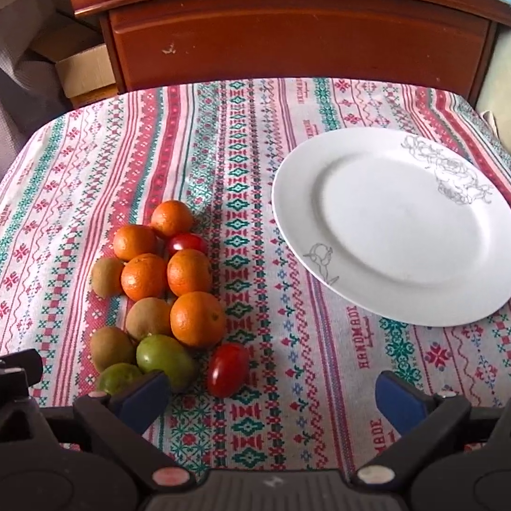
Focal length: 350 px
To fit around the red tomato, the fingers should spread 22mm.
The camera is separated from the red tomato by 178mm.
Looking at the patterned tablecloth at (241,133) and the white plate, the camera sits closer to the white plate.
